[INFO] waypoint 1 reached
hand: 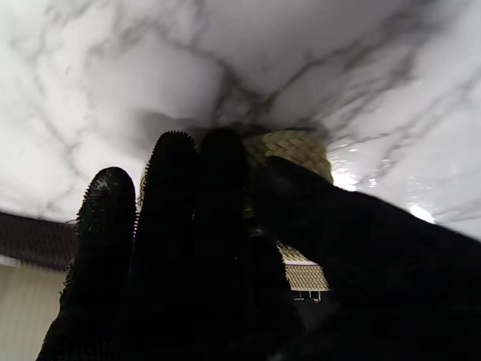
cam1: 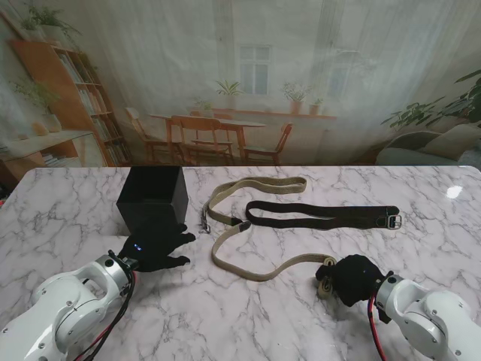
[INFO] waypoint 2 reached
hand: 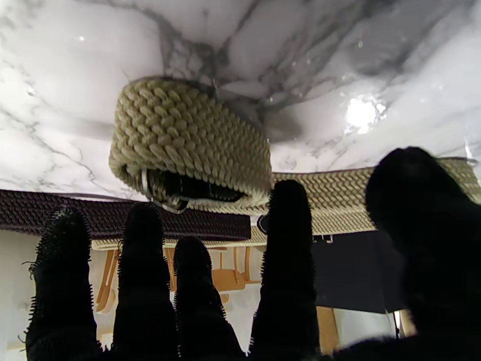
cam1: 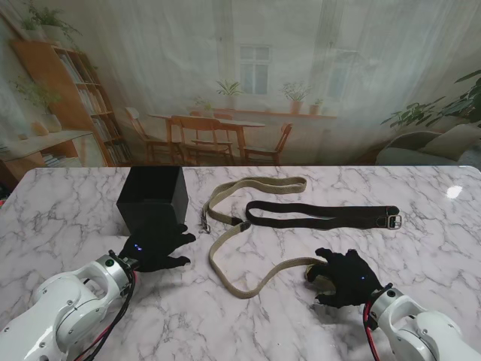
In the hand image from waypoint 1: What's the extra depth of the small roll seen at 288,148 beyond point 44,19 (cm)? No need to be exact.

4

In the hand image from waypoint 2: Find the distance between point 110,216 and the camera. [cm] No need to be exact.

25

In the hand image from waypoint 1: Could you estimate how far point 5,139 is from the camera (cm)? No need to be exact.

12

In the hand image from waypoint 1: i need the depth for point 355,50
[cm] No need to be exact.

9

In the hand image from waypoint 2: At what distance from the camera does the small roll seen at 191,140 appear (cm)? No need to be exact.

10

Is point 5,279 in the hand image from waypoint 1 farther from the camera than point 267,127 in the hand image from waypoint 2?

yes

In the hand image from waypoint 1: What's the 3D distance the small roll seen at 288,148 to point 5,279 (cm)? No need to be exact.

54

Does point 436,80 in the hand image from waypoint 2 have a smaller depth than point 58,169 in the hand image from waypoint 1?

yes

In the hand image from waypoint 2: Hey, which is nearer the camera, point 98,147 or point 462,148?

point 98,147

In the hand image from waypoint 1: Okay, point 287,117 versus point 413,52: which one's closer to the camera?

point 413,52

